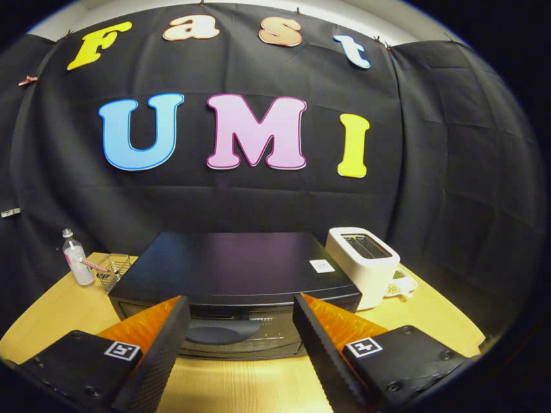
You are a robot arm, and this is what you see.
> Depth check: which is nearer the camera, the toaster oven at 236,276 or the point at 88,200?
The toaster oven at 236,276.
> the depth at the glossy white slot toaster at 366,266 (centimeters)?
Roughly 38.1 centimetres.
> Estimate the true distance between the glossy white slot toaster at 366,266 and the toaster oven at 236,276. Report lengths in centimeters.
Roughly 26.8 centimetres.
> How much is the distance from the point at 157,142 to the point at 259,289 (centimeters)?
Roughly 64.1 centimetres.
